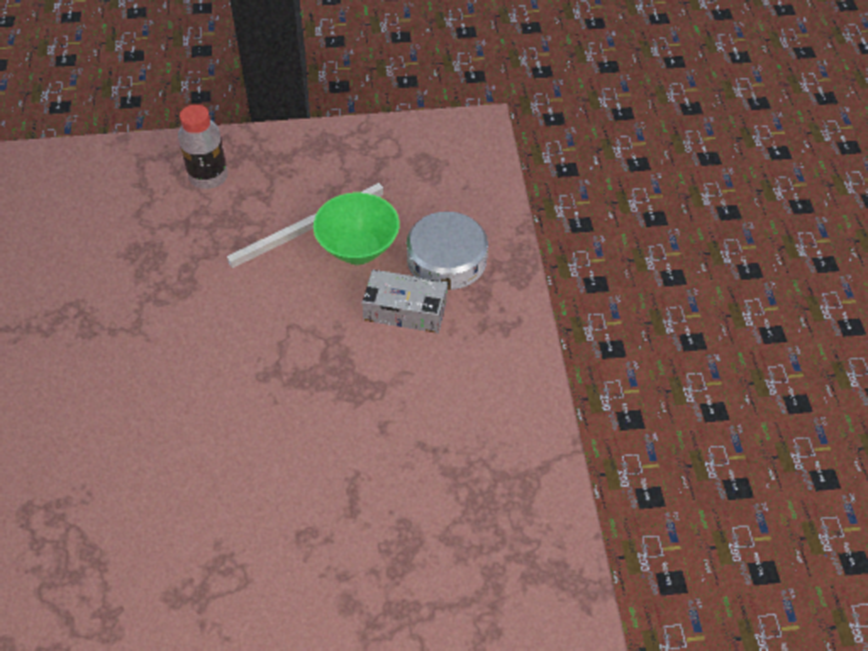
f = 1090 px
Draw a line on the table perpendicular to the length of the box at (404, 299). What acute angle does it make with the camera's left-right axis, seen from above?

79 deg.

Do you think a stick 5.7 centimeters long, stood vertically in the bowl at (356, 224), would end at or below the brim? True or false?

False.

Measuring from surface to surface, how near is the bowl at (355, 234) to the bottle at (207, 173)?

13.9 centimeters.

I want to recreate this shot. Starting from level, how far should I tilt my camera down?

54 deg.

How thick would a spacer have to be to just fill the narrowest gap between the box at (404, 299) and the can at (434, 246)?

1.0 centimeters.

